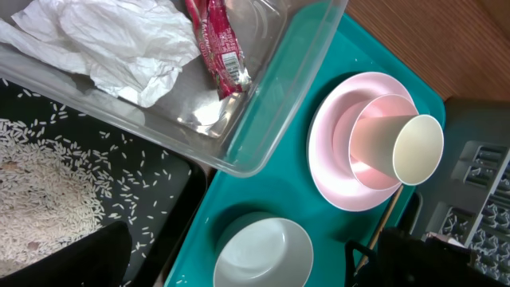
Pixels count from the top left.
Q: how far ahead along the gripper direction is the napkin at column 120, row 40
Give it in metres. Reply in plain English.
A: Measured along the approach axis, the fingertips are short of the napkin at column 120, row 40 by 0.142 metres.
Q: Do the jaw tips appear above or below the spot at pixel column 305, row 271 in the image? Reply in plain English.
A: In the image, the jaw tips are above the spot at pixel column 305, row 271.
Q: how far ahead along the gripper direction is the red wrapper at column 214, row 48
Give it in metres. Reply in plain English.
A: Measured along the approach axis, the fingertips are short of the red wrapper at column 214, row 48 by 0.198 metres.
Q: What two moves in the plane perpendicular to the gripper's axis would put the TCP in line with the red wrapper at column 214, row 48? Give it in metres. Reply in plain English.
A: To center the red wrapper at column 214, row 48 on the tool axis, the gripper moves 0.040 metres to the left and 0.045 metres up.
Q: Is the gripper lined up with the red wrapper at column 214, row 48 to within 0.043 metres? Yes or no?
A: no
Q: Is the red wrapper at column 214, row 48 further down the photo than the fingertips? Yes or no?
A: No.
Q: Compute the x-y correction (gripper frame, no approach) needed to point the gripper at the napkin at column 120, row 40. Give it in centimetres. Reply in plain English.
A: To line the gripper up with the napkin at column 120, row 40 in its own frame, it should move 10.4 centimetres to the left and 5.7 centimetres up.
